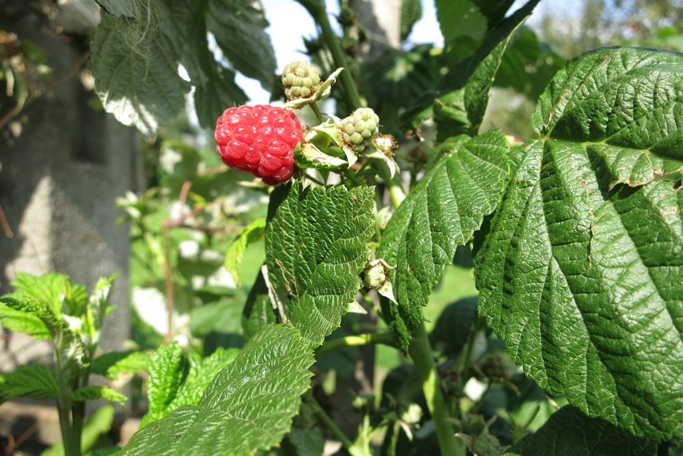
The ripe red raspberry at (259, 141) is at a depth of 166mm.
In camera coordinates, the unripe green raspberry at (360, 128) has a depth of 167mm.
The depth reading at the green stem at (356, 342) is 190mm.
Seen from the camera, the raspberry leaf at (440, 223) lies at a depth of 160mm.
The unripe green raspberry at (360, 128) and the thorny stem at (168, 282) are 259mm apart.
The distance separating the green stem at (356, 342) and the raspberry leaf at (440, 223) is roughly 46mm.
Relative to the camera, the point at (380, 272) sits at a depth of 165mm.
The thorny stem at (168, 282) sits 399mm from the camera.
